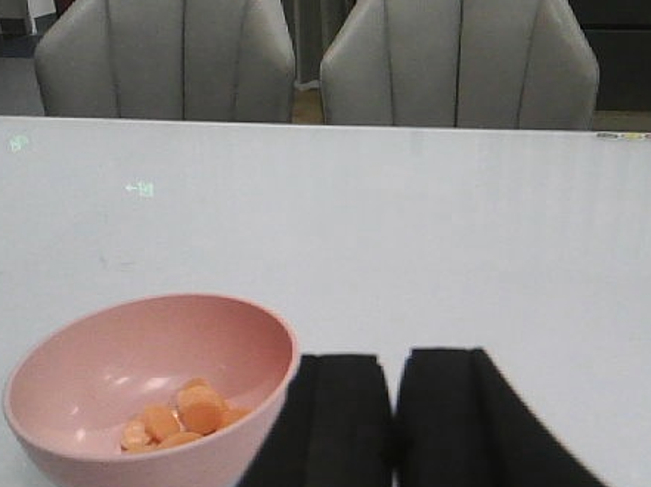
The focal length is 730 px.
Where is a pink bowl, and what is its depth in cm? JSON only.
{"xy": [123, 357], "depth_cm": 39.8}
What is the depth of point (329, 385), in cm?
10.4
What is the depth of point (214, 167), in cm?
78.4
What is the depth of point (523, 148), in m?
0.851
